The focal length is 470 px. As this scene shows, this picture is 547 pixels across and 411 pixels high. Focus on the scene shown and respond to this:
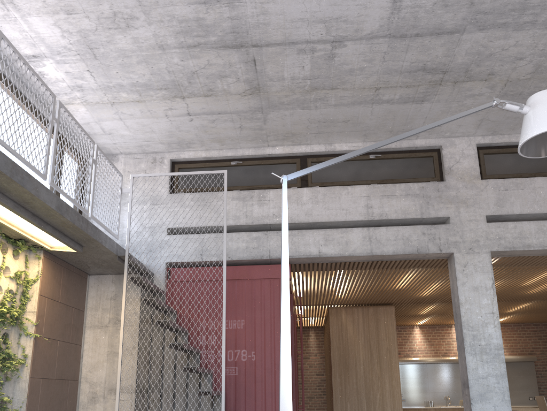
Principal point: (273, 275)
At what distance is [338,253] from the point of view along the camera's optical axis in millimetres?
7011

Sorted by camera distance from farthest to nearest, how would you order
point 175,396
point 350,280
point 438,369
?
1. point 438,369
2. point 350,280
3. point 175,396

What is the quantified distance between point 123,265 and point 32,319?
4.69ft

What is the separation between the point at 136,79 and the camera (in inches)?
232

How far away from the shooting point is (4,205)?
4361 millimetres

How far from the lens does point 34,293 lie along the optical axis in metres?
5.81

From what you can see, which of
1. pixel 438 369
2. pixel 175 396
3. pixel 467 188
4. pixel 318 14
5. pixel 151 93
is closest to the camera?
pixel 318 14

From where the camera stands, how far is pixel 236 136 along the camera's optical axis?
721 centimetres

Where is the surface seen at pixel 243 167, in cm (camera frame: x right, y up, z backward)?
(-48, 175, -758)

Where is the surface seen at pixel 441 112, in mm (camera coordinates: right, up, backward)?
(2390, 2330, -6664)

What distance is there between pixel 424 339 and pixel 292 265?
27.5 feet

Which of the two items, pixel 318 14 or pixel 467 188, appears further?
pixel 467 188

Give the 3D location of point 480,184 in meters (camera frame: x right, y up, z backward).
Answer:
(3.14, 1.38, -7.11)

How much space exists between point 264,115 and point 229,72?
101 cm

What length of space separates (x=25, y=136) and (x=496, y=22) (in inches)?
226

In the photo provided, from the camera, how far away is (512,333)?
46.6 feet

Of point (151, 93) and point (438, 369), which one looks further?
point (438, 369)

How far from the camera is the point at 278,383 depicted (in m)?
6.73

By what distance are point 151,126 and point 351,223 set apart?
3.34m

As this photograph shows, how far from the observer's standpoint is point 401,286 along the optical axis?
29.9 feet

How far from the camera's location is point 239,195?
7.36 m

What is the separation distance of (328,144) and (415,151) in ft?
4.53

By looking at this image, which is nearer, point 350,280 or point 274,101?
point 274,101
